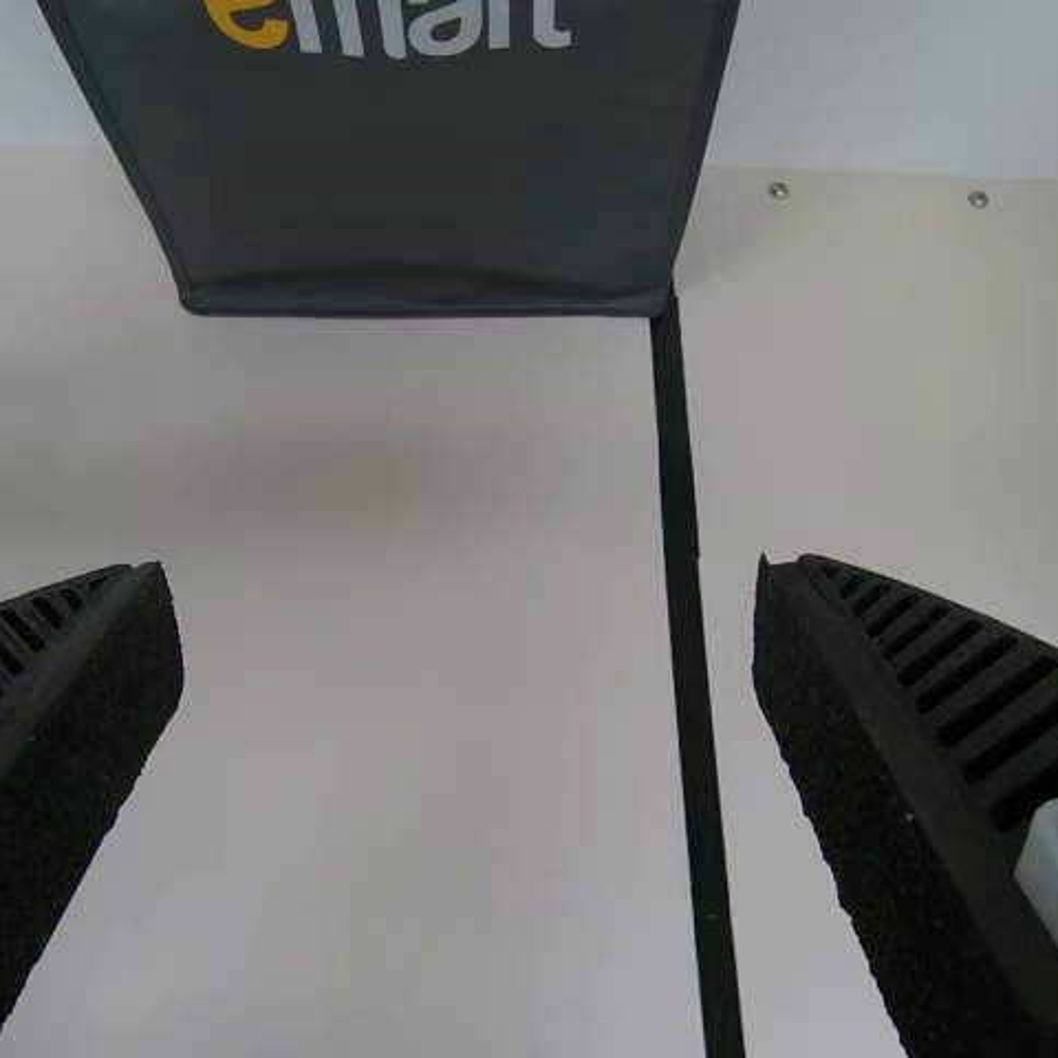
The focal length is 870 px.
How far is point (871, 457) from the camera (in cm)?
50.5
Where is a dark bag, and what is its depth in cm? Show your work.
Position in the image: (333, 155)
Edges: (120, 157), (699, 157)
Apparent size = 699 − 120 = 579 px
Actual size ≈ 28.8 cm
Depth = focal length × actual size ÷ apparent size = 870 × 28.8 ÷ 579 = 43.3 cm
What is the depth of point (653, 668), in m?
0.45
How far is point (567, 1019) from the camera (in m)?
0.38
